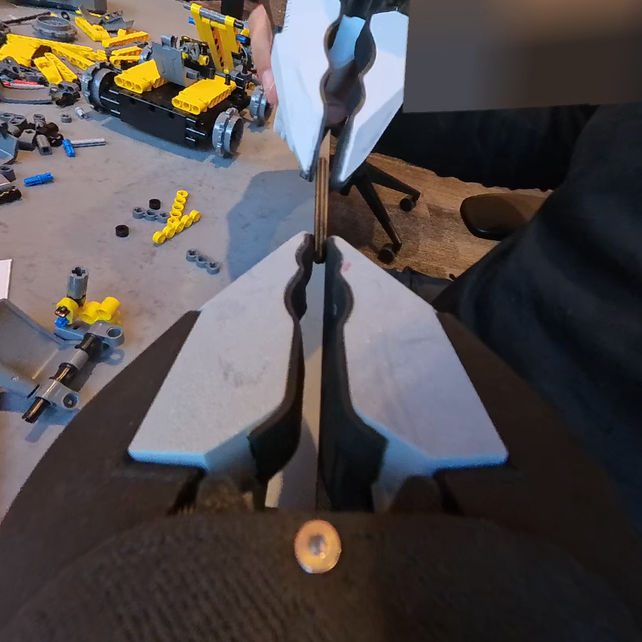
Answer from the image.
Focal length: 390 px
the surface at 463,349 range from camera = 0.086 m
depth offset the surface at 391,163 relative to the surface at 3,350 = 1.674 m
the surface at 139,80 vs the surface at 416,308 depth delta = 0.188 m
the surface at 247,285 distance from lens = 0.104 m
the surface at 118,27 distance from lens = 0.425 m
